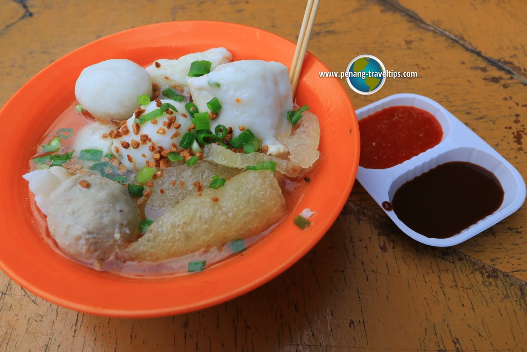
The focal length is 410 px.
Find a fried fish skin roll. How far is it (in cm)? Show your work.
Location: (212, 218)
Opposite edges: (119, 257), (280, 189)
Apparent size = sqrt((280 - 119)^2 + (257 - 189)^2) = 175 px
Physical size: about 7.8 cm
Depth = focal length * physical size / apparent size = 410 * 7.8 / 175 = 18.3 cm
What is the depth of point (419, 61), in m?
0.294
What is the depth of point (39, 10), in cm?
33.3
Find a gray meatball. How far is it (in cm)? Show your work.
Location: (91, 217)
Opposite edges: (48, 210), (138, 223)
Apparent size = sqrt((138 - 48)^2 + (223 - 210)^2) = 91 px
Physical size: about 3.9 cm
Depth = focal length * physical size / apparent size = 410 * 3.9 / 91 = 17.6 cm
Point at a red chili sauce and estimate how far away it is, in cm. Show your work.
Location: (397, 136)
Opposite edges: (361, 148), (438, 122)
Apparent size = sqrt((438 - 361)^2 + (148 - 122)^2) = 81 px
Physical size: about 5.0 cm
Depth = focal length * physical size / apparent size = 410 * 5.0 / 81 = 25.3 cm
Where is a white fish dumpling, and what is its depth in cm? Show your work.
Location: (249, 99)
Opposite edges: (190, 78), (290, 123)
Apparent size = sqrt((290 - 190)^2 + (123 - 78)^2) = 110 px
Physical size: about 5.5 cm
Depth = focal length * physical size / apparent size = 410 * 5.5 / 110 = 20.5 cm
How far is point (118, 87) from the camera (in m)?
0.218
